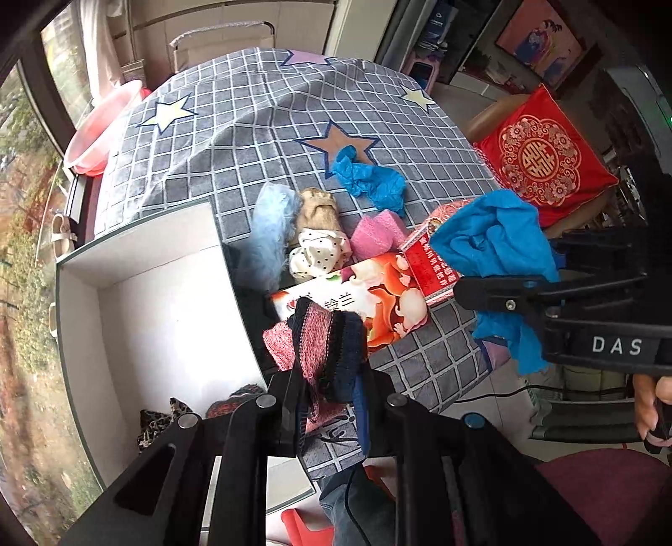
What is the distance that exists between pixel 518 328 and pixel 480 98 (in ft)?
9.761

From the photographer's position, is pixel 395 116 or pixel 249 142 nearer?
pixel 249 142

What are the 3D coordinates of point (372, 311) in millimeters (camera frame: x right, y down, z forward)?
(42, 24, 252)

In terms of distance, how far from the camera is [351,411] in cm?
27.5

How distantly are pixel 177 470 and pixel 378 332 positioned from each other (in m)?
0.221

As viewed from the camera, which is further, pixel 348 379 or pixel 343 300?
pixel 343 300

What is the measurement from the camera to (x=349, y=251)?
304mm

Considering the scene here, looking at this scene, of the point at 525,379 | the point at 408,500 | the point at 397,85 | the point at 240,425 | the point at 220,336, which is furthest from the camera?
the point at 525,379

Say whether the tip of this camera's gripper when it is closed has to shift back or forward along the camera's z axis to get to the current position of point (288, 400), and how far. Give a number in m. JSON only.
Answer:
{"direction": "back", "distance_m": 0.050}

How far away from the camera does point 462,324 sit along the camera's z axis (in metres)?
0.339

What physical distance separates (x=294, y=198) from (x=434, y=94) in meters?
2.141

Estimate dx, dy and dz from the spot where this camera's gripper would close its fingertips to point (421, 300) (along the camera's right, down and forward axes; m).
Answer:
(0.100, -0.020, 0.139)

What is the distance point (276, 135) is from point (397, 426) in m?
0.452

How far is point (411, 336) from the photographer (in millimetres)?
323

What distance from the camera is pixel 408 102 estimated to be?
0.514m

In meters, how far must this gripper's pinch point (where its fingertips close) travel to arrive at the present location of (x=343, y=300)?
0.121

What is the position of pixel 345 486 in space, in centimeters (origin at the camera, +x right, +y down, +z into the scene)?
(3.0, 38.9, 39.3)

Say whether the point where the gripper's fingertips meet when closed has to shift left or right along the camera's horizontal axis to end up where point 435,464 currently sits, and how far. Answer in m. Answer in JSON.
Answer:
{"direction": "right", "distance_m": 0.027}

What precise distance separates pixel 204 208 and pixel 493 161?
896 mm

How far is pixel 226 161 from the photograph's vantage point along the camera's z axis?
13.77 inches

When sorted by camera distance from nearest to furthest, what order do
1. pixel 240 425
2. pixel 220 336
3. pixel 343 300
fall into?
pixel 240 425
pixel 343 300
pixel 220 336

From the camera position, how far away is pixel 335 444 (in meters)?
0.257

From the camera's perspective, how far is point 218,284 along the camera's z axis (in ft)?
0.953

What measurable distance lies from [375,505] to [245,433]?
0.396 m

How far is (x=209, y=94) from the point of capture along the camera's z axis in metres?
0.380

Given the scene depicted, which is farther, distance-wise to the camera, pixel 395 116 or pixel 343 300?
pixel 395 116

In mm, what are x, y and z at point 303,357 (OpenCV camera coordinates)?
(-10, 27, 97)
